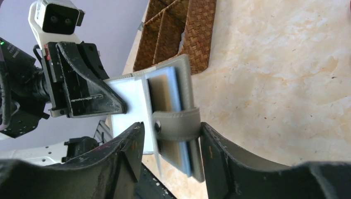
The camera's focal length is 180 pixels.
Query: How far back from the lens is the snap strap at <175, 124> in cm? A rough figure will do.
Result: 13 cm.
